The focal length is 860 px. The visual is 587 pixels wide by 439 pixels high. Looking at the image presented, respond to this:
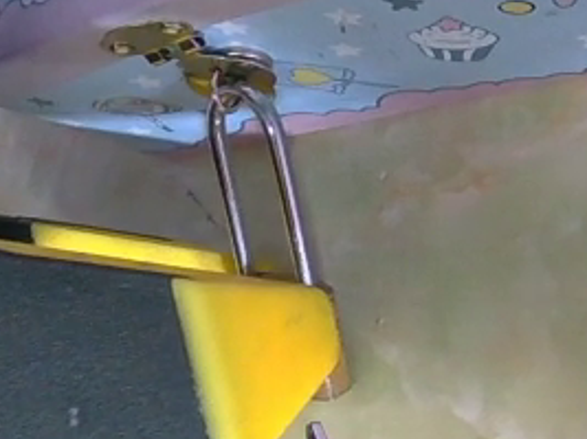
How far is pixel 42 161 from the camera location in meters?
0.325

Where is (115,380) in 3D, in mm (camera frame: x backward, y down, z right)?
(-129, 24, -26)

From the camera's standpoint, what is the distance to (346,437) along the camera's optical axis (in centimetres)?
20.0

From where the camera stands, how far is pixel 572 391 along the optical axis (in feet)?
0.535

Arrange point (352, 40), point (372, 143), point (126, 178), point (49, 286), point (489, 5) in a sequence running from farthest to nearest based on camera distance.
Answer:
point (126, 178) → point (372, 143) → point (352, 40) → point (489, 5) → point (49, 286)

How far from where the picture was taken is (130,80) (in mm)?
201

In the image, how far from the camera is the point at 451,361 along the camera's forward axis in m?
0.185

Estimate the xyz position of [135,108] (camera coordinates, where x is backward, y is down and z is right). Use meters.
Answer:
(-0.222, -0.028, -0.039)

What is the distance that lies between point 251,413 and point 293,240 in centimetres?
7.1

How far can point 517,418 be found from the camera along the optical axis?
0.559 feet

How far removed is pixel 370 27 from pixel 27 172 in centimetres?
20.4

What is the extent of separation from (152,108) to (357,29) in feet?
0.244

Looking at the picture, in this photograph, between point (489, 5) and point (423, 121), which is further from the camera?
point (423, 121)

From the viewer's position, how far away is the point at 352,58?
17.8cm

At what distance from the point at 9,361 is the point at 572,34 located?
0.367ft

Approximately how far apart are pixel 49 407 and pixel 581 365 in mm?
99

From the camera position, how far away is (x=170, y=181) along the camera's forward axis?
26.8 centimetres

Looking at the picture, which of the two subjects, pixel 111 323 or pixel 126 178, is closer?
pixel 111 323

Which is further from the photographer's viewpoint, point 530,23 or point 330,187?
point 330,187

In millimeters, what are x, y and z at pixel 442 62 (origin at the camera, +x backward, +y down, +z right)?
(-176, -32, 31)

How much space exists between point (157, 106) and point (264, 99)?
0.040 m

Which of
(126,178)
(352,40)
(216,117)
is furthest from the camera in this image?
(126,178)

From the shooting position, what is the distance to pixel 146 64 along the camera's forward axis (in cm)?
19.0
